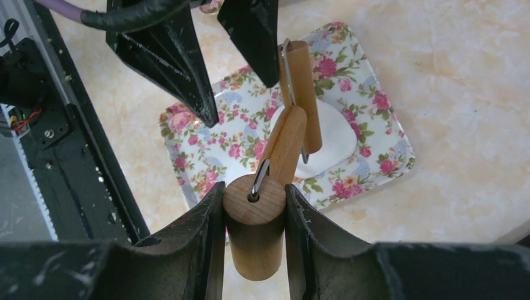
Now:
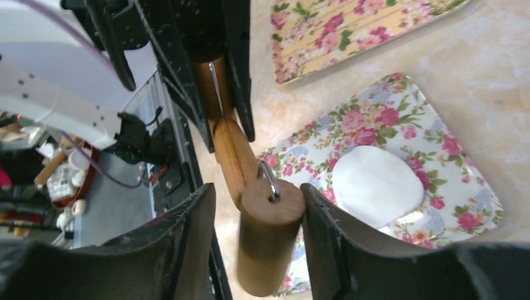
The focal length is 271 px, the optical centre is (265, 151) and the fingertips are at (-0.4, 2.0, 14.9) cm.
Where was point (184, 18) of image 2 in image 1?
out of view
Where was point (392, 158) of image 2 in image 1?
[331, 110]
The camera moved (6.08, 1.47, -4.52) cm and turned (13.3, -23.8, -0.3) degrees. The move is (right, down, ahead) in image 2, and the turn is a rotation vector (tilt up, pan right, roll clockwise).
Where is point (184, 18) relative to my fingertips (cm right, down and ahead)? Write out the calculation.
Match in image 1: out of view, so can't triangulate
Depth ≈ 19.3 cm
Right of the camera = (x − centre x) × depth ÷ focal length = (184 − 265) × 19.3 ÷ 271 = -5.8 cm
Down from the camera = (y − centre y) × depth ÷ focal length = (18 − 151) × 19.3 ÷ 271 = -9.5 cm
From the fingertips = (right, down, depth) − fingertips = (-5.8, -9.5, 19.3) − (-0.4, 2.0, 14.9) = (-5.4, -11.5, 4.4) cm
Is that point where the fingertips would close? no
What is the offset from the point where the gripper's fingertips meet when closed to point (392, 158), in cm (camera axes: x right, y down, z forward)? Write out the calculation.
Match in image 1: (331, 110)
Lens distortion: small
With the camera's turn undone = (331, 110) rotated by (-13.3, 23.8, 0.3) degrees = (472, 173)
Disparity in x = 472 − 392 = 80 px
Pixels from centre = 472 − 265 = 207 px
Depth = (focal length × move right − pixels from centre × move ahead) ÷ disparity = (271 × 6.08 − 207 × (-4.52)) ÷ 80 = (1647.68 − (-935.64)) ÷ 80 = 2583.32 ÷ 80 = 32.3 cm
Right of the camera = (x − centre x) × depth ÷ focal length = (392 − 265) × 32.3 ÷ 271 = 15.1 cm
Down from the camera = (y − centre y) × depth ÷ focal length = (158 − 151) × 32.3 ÷ 271 = 0.8 cm
From the fingertips = (right, down, depth) − fingertips = (15.1, 0.8, 32.3) − (-0.4, 2.0, 14.9) = (15.5, -1.2, 17.4) cm
Is that point where the fingertips would close? no
